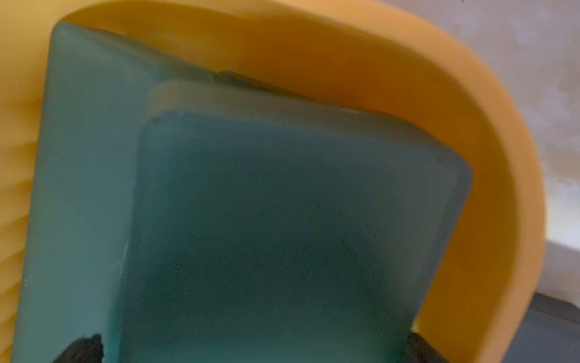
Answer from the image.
Q: Is point (509, 73) or point (54, 252) the nearer one?
A: point (54, 252)
Q: What distance separates point (562, 71) from the camera?
A: 14.0 cm
Q: Tell me whether point (543, 149) is closer to the camera than point (16, 117). (yes/no)
A: no
Q: Please tell me the depth of point (18, 44) as seen from the camera.
A: 10.1 cm
Q: What's the distance from my viewpoint to point (60, 66)?
A: 10.2 cm
